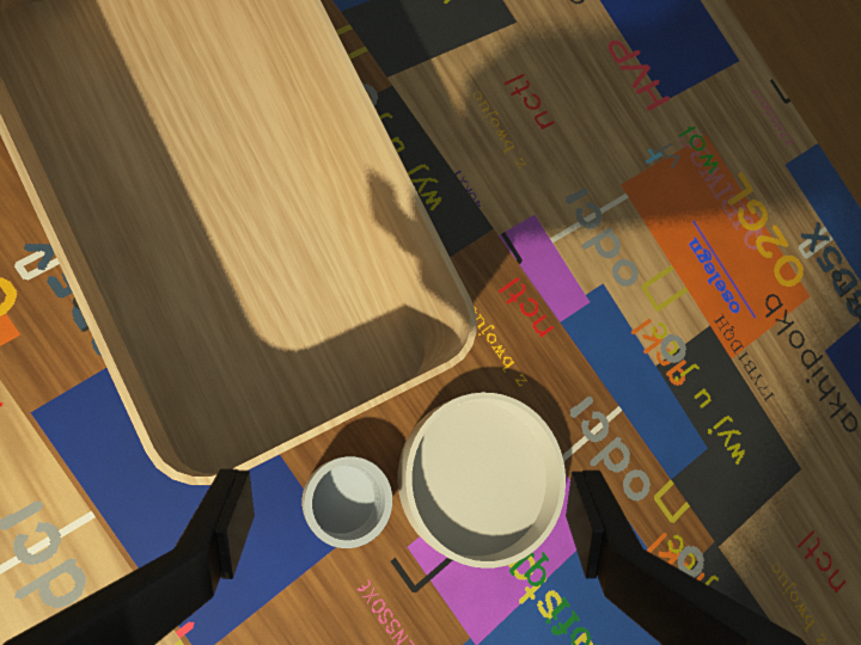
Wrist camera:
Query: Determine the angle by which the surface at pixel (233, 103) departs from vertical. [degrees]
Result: 90
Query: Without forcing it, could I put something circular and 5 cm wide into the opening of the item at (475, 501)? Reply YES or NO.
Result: YES
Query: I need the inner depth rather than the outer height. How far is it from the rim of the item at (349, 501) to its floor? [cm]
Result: 2
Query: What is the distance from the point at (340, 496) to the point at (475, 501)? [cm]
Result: 7
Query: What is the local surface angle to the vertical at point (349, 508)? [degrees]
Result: 90
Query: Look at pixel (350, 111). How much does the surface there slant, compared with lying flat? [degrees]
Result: 90
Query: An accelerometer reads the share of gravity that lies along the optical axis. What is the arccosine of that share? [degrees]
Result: 20
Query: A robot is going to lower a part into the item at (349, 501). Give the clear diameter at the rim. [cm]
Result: 3
